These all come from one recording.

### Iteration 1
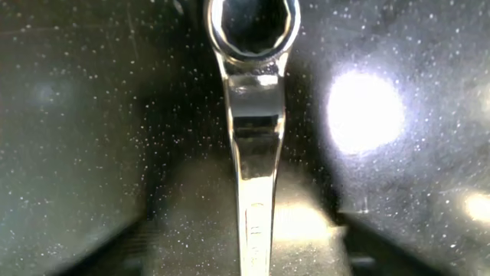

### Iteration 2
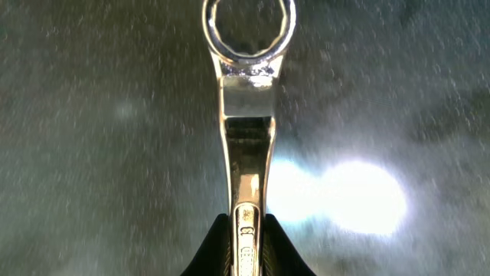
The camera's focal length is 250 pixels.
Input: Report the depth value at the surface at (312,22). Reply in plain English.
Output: From where the picture was taken, the surface at (312,22) is about 18.5 cm away.
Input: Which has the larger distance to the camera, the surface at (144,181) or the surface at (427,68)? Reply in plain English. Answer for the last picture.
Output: For the surface at (144,181) versus the surface at (427,68), the deeper object is the surface at (144,181).
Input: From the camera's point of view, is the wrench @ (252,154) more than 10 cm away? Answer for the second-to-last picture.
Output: No.
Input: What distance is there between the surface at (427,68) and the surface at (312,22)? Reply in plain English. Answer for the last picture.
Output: The estimated distance from the surface at (312,22) to the surface at (427,68) is 8.9 cm.
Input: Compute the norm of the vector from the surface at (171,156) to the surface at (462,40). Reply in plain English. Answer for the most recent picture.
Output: A string stretched from the surface at (171,156) to the surface at (462,40) would measure 23.5 cm.
